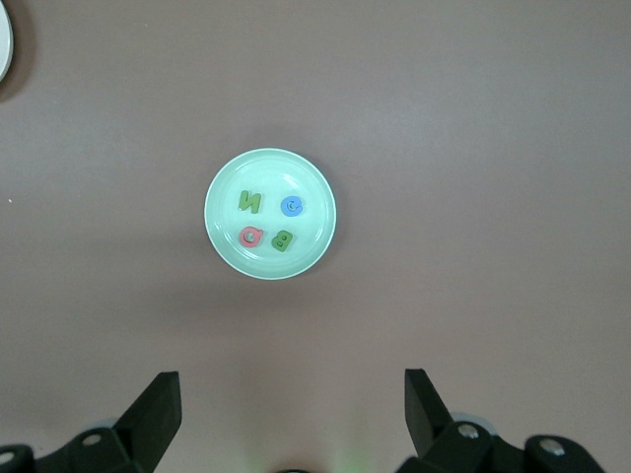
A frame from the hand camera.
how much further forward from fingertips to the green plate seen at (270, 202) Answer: Still 0.44 metres.
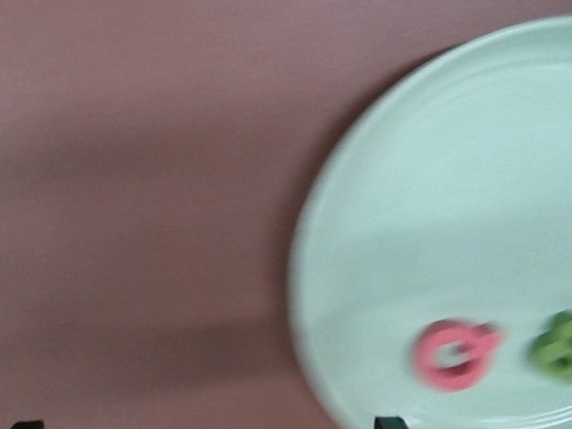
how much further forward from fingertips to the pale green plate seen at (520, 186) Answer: Still 0.07 metres.
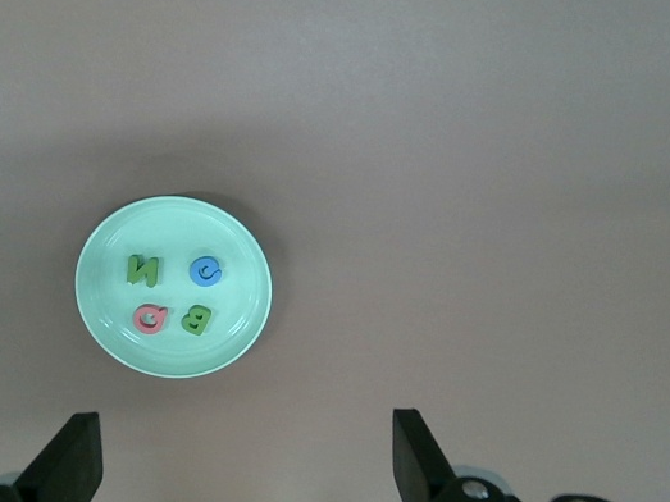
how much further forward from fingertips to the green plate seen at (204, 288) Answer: Still 0.36 metres.
